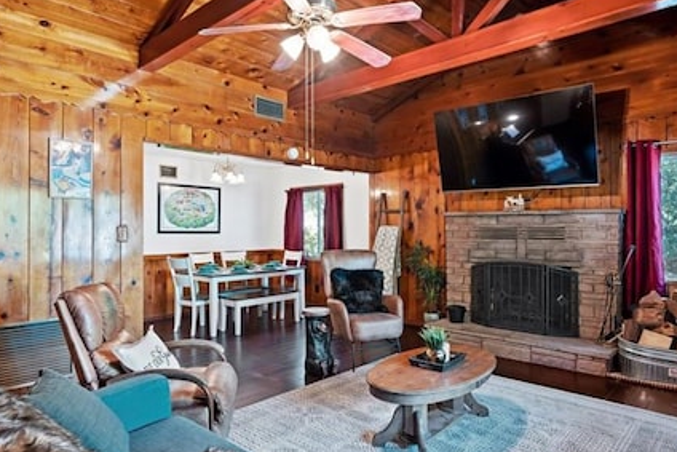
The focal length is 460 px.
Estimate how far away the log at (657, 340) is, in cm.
386.7
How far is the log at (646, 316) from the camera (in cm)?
401.6
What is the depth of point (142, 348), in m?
2.520
